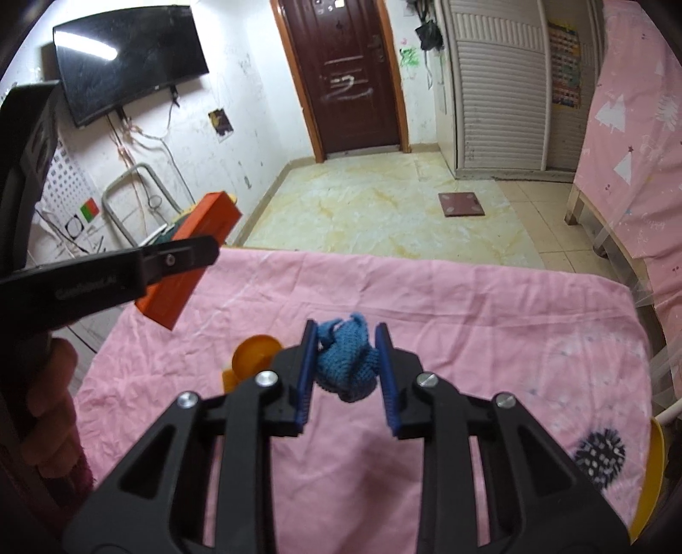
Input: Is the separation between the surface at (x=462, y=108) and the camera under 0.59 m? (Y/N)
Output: N
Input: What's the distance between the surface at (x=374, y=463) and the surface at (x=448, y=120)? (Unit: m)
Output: 2.00
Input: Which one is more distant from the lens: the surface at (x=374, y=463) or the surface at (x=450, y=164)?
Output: surface at (x=450, y=164)
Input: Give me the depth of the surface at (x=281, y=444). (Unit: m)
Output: 0.14
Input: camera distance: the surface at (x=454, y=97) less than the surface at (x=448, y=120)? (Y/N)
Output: Y
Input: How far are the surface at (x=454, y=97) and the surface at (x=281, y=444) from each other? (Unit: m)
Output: 1.86
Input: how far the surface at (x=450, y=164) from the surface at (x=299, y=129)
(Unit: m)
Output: 1.42
